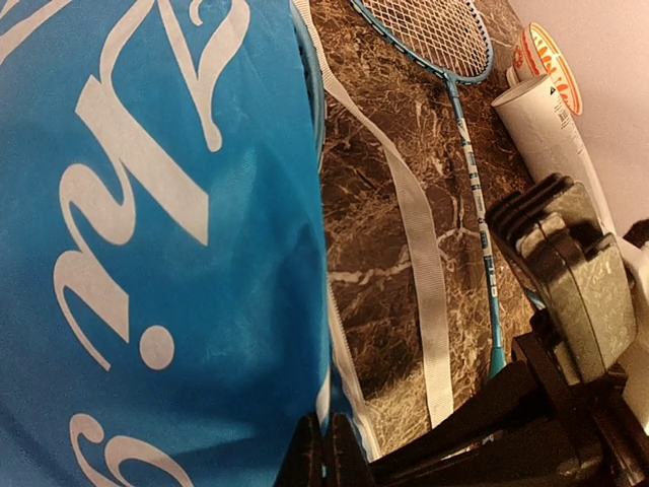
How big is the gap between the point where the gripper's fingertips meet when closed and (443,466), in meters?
0.052

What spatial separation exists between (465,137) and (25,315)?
27.9cm

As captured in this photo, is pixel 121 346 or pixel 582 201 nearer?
pixel 582 201

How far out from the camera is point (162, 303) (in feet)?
0.396

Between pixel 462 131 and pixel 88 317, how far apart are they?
10.16 inches

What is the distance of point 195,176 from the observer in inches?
5.15

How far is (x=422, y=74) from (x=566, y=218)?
0.735 ft

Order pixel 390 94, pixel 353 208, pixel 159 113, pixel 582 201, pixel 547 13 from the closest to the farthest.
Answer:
pixel 582 201 < pixel 159 113 < pixel 353 208 < pixel 390 94 < pixel 547 13

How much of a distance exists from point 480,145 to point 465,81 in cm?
5.7

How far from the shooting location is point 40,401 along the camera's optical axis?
0.296 feet

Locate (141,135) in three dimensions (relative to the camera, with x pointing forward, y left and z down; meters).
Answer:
(0.119, 0.068, -0.043)

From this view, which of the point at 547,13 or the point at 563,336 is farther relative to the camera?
the point at 547,13

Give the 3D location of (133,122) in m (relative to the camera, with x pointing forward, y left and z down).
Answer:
(0.118, 0.072, -0.048)

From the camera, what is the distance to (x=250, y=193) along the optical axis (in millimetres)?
142

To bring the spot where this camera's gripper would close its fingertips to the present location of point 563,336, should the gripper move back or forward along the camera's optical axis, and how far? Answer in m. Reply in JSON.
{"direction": "back", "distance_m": 0.026}

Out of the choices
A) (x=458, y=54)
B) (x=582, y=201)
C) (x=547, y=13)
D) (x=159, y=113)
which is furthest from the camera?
(x=547, y=13)

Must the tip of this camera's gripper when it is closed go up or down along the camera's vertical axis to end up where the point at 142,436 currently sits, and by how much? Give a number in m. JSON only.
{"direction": "down", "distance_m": 0.020}

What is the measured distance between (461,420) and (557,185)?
0.090m

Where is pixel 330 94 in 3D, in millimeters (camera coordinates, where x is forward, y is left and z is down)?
(196, -9, -90)

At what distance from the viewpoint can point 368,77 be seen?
0.214 meters

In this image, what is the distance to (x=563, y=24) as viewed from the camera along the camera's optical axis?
1.336 feet

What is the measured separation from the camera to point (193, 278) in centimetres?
12.8

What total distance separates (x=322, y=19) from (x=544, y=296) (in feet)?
0.728

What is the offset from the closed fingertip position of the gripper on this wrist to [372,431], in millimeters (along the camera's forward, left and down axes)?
(82, -29, 51)

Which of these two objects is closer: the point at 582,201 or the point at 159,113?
the point at 582,201

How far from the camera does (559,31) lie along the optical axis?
16.50 inches

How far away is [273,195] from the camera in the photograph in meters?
0.146
